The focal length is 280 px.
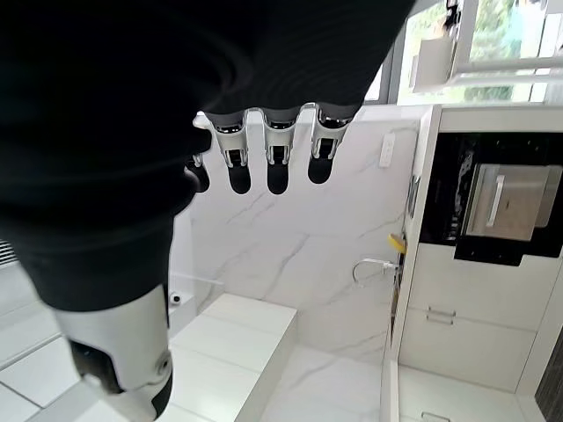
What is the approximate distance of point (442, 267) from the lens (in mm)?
1507

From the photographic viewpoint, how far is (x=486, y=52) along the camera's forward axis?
130.1cm

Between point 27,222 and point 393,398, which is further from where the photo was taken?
point 393,398

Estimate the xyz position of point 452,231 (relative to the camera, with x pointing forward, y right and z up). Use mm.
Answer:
(1403, 931, -33)

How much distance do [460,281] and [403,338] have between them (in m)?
0.499

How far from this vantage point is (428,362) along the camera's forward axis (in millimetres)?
1686

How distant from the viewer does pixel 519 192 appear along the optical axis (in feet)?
3.790

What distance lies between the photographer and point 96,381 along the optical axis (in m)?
0.060

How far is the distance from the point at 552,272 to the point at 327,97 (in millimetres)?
1824

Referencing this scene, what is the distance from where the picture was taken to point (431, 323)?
161.2 cm

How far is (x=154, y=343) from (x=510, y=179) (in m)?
1.529

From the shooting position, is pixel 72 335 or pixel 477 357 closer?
pixel 72 335

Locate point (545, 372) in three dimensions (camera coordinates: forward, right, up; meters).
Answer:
(1.404, 1.438, -0.762)

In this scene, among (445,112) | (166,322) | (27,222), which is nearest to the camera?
(27,222)

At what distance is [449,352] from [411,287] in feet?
1.463

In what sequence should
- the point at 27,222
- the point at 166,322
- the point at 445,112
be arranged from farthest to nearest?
the point at 445,112, the point at 166,322, the point at 27,222

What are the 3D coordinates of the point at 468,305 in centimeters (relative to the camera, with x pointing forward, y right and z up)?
(150.1, 108.2, -43.4)

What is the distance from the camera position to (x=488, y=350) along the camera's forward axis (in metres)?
1.516

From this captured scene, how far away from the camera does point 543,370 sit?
4.657ft

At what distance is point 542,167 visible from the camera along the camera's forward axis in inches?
43.28

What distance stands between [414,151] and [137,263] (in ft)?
6.950

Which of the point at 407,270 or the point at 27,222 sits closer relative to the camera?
the point at 27,222

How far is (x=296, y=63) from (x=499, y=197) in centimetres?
150.7
